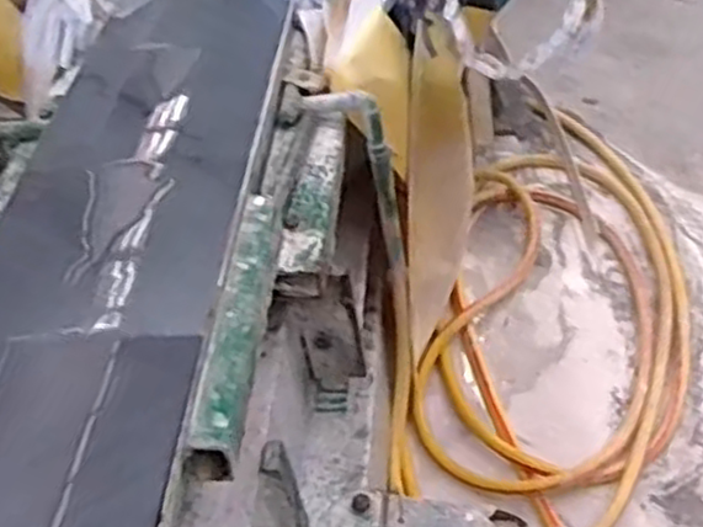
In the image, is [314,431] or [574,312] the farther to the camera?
[574,312]

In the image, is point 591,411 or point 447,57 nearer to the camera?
point 447,57

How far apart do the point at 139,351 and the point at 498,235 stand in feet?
4.47

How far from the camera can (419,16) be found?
1.26 meters

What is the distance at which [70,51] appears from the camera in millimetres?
1437

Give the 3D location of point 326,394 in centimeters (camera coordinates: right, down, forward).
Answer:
(-3.6, 19.5, 124.2)

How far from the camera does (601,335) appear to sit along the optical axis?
1.83m

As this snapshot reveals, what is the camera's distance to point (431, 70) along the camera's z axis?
1.33 meters

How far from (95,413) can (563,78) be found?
2.03 m

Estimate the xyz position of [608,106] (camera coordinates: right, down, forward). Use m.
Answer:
(0.735, -0.443, 2.411)

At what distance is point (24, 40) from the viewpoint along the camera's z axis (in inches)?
56.38

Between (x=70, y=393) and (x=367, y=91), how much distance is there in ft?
2.15

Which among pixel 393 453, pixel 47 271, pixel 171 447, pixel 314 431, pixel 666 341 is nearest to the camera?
pixel 171 447

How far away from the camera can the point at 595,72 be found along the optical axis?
2.52m

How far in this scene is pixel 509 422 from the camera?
5.453 ft

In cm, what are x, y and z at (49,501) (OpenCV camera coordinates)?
(-26.5, 21.1, 74.9)

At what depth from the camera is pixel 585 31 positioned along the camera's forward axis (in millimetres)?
1309

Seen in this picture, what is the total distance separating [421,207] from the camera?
1478mm

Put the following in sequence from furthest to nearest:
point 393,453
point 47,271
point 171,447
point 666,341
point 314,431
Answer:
point 666,341, point 393,453, point 314,431, point 47,271, point 171,447

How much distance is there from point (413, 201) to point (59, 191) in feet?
1.88

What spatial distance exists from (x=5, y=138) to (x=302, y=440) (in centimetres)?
63.4

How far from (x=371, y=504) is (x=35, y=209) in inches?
22.42

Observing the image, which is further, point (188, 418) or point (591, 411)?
point (591, 411)
